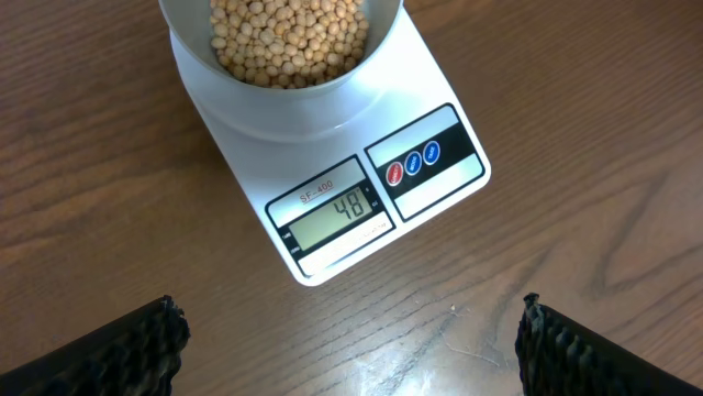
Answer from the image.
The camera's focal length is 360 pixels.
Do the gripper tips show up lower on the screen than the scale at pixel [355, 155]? Yes.
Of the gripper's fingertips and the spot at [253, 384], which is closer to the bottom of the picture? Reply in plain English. The spot at [253, 384] is closer to the bottom edge than the gripper's fingertips.
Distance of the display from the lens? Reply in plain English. Close to 23.1 cm.
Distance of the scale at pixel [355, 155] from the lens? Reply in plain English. Close to 23.0 cm.
